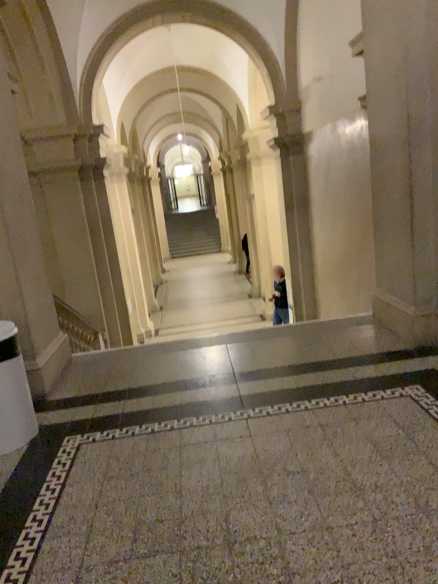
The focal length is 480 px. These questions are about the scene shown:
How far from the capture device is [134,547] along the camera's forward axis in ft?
6.46

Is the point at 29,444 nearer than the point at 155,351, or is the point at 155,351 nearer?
the point at 29,444

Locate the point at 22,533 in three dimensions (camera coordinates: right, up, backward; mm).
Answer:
(-854, -1086, -2121)

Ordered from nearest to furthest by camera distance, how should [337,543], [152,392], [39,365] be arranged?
[337,543], [152,392], [39,365]

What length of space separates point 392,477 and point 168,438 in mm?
1222

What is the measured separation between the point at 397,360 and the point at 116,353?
234 centimetres

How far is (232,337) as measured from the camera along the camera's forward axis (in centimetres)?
426

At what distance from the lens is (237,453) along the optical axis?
2.53 m

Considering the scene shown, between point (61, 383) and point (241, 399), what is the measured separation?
4.96ft

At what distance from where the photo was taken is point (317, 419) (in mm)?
2768

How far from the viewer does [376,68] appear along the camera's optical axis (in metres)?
3.76

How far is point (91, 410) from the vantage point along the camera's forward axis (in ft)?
10.7

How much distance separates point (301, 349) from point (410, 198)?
1.41 meters

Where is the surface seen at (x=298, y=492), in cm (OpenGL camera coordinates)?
(36, -93, -217)

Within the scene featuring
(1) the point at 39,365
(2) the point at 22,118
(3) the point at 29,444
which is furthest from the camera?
(2) the point at 22,118

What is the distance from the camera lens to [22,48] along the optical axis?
14.0 feet

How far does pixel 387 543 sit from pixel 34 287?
9.41 ft

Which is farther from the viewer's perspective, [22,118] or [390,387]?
[22,118]

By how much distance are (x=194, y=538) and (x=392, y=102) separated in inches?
125

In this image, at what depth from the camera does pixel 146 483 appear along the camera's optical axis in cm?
237

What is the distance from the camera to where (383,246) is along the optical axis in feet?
12.9

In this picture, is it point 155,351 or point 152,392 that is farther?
point 155,351

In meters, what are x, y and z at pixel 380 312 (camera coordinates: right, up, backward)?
(1.38, -0.23, -4.11)
